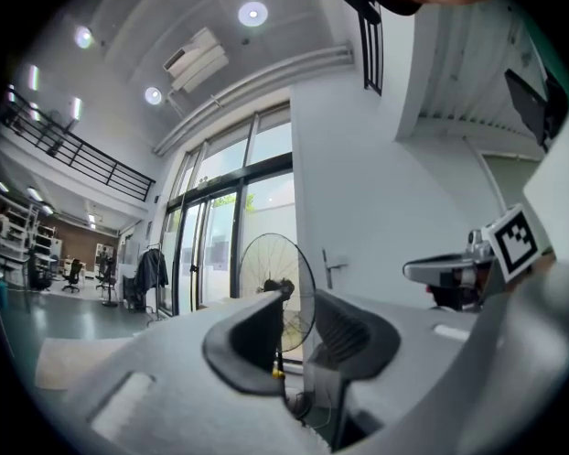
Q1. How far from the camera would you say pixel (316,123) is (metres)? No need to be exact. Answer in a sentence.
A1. Pixel (316,123) lies at roughly 1.5 metres from the camera.

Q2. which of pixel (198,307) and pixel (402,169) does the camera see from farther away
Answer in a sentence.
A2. Between pixel (198,307) and pixel (402,169), the more distant from the lens is pixel (198,307).

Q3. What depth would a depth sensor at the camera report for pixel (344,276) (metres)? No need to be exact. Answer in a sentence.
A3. Looking through the camera, pixel (344,276) is about 1.0 metres away.

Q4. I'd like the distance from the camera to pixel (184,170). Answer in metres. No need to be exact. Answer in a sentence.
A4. Pixel (184,170) is at a depth of 3.3 metres.

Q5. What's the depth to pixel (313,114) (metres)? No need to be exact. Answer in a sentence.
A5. Looking through the camera, pixel (313,114) is about 1.5 metres away.

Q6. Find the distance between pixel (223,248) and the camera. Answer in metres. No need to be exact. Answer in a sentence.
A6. In this image, the depth of pixel (223,248) is roughly 1.9 metres.

